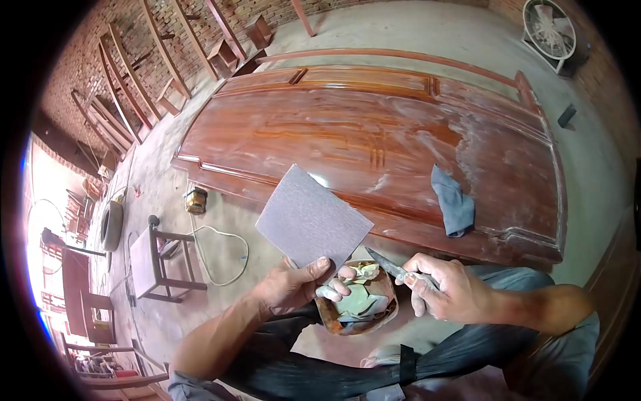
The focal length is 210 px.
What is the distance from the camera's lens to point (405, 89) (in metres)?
0.646

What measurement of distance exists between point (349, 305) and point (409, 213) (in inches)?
13.16

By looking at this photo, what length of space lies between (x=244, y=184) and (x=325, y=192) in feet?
1.540

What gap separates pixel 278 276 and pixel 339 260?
8.7 cm

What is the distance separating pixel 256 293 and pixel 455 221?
45.3 cm

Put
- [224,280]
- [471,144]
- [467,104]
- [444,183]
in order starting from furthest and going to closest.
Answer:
[224,280] > [467,104] > [471,144] > [444,183]

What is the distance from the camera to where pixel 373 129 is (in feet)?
1.932

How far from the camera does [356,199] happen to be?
552mm

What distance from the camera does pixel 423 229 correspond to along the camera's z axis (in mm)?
491

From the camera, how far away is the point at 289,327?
1.386 feet

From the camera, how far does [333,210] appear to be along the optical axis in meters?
0.267

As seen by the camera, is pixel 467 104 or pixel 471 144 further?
pixel 467 104

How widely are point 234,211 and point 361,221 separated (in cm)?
79.6

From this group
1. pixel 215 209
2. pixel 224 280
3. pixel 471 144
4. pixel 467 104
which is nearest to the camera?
pixel 471 144

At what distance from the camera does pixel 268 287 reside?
0.256m

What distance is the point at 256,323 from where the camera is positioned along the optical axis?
0.845 ft

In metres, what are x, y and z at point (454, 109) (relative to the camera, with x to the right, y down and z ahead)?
(0.407, -0.332, 0.568)

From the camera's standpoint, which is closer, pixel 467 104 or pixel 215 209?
pixel 467 104

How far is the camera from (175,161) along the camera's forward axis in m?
0.792

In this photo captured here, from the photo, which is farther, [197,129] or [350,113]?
[197,129]

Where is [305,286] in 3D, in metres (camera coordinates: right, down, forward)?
(-0.048, 0.123, 0.291)

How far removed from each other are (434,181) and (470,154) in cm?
17.1

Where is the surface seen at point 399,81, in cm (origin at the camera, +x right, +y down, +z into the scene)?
(24.3, -47.9, 66.6)
